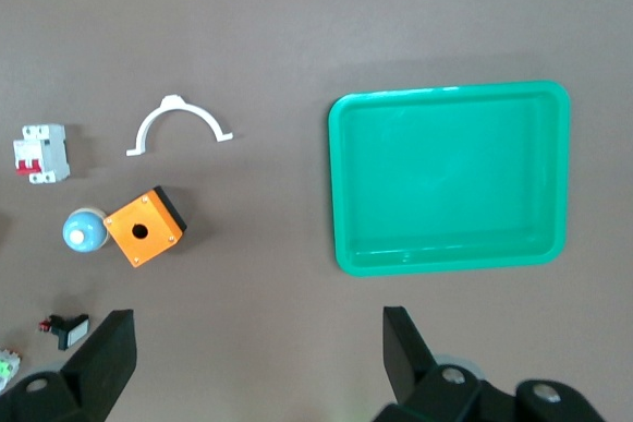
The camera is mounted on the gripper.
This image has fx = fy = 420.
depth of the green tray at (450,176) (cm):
61.6
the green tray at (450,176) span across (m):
0.331
